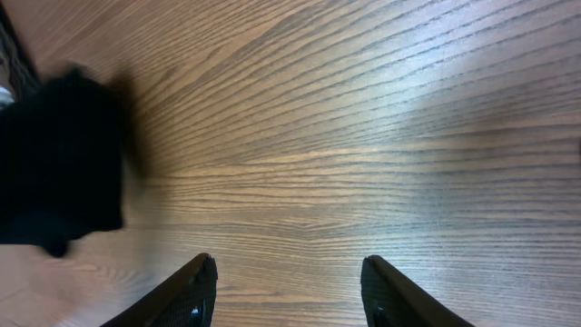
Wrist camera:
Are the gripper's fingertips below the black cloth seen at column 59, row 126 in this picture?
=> Yes.
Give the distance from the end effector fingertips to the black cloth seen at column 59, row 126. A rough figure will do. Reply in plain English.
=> The fingertips are 13 in from the black cloth.
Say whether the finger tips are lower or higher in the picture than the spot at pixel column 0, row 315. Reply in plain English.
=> In the picture, the finger tips appear higher than the spot at pixel column 0, row 315.
